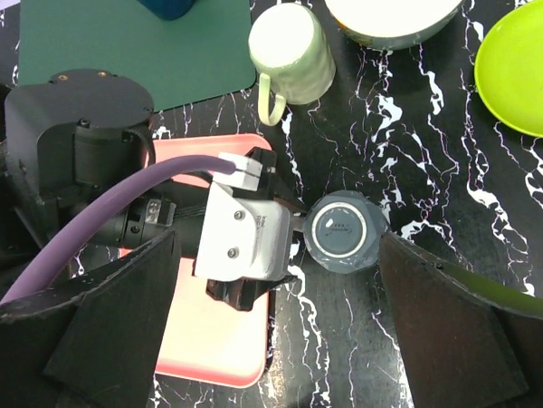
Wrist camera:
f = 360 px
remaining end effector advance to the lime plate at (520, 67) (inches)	10
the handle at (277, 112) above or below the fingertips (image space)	above
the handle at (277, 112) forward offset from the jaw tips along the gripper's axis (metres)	0.28
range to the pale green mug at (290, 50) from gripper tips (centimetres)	27
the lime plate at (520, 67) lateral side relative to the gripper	right
